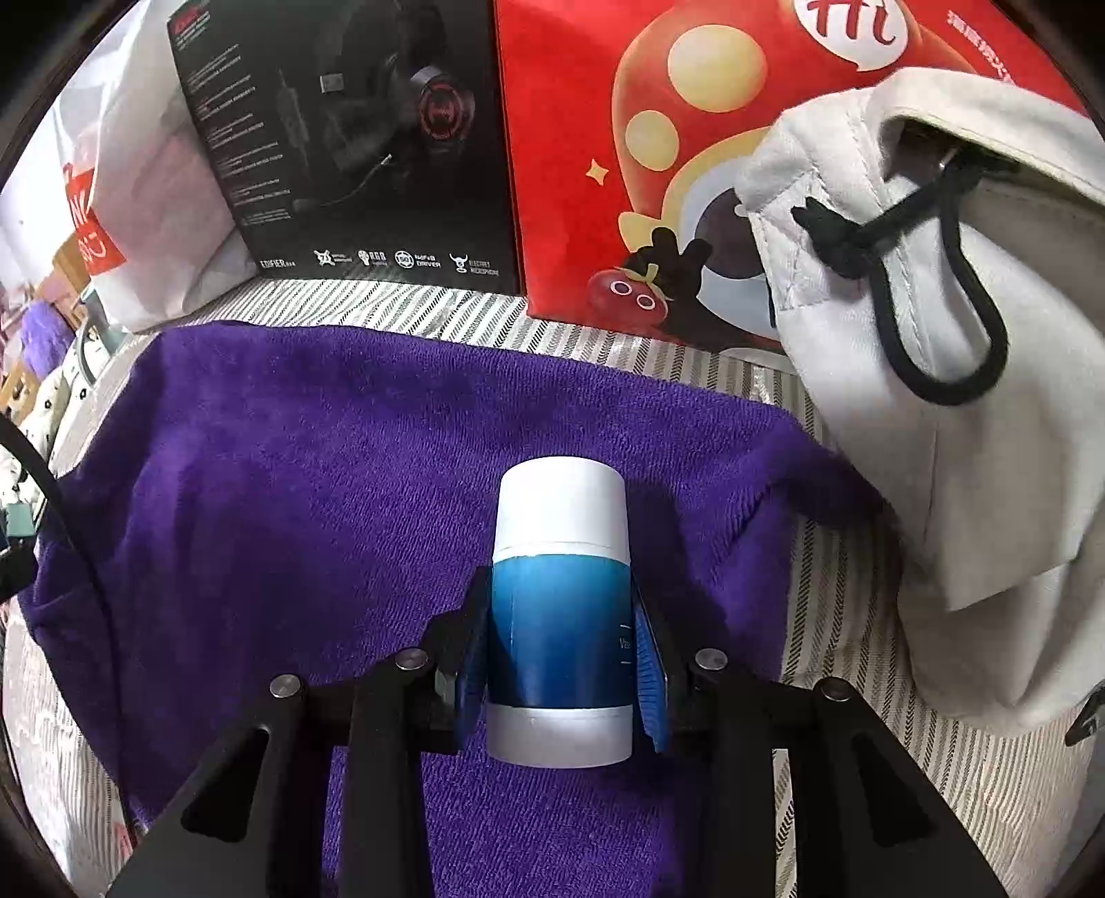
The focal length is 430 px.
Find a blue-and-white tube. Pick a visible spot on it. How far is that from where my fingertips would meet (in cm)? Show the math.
Where the fingertips would meet: pixel (565, 586), depth ≈ 12.9 cm
Blue-and-white tube: pixel (561, 684), depth ≈ 8.2 cm
Forward = object depth − fingertip depth = 8.2 − 12.9 = -4.7 cm
Right of the fingertips ≈ -0.1 cm
Down from the fingertips ≈ 0.9 cm
Straight-line distance = √(forward² + right² + down²) = √((-4.7)² + (-0.1)² + 0.9²) = 4.8 cm
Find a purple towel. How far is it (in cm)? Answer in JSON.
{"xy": [282, 500], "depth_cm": 14.2}
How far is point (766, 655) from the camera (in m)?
0.087
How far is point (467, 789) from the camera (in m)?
0.096
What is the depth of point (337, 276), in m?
0.215
